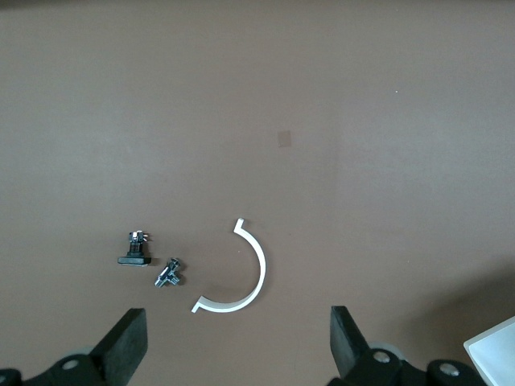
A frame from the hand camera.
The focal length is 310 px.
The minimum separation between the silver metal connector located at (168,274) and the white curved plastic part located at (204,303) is 4.7 centimeters.
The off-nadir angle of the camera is 6 deg.
